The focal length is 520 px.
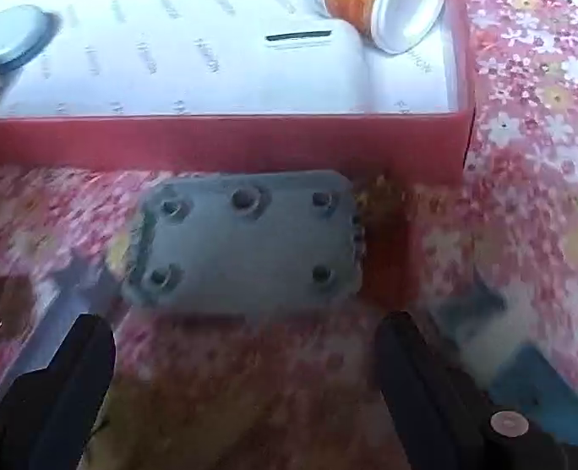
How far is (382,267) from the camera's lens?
14.2 cm

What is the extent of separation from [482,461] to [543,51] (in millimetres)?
163

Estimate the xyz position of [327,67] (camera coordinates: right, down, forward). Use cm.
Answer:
(1.3, -5.2, 15.7)

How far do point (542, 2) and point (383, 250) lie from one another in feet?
0.47

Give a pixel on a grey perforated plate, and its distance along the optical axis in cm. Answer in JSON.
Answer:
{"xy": [245, 249], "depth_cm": 14.8}

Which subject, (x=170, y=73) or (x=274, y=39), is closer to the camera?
(x=274, y=39)

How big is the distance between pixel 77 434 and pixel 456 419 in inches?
2.60

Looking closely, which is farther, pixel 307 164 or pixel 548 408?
pixel 307 164

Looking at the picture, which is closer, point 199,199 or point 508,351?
point 508,351

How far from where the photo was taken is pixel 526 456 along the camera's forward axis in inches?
2.71

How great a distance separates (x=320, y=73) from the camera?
15.6cm

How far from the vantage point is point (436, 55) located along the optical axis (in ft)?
0.59

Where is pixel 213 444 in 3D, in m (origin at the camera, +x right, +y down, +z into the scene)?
(-0.018, 0.054, 0.125)

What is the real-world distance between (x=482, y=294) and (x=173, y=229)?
9.0 cm

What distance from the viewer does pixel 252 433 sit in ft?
0.41

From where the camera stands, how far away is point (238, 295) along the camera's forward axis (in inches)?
5.62

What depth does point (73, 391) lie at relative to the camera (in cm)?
8.6

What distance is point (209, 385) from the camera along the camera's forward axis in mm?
133
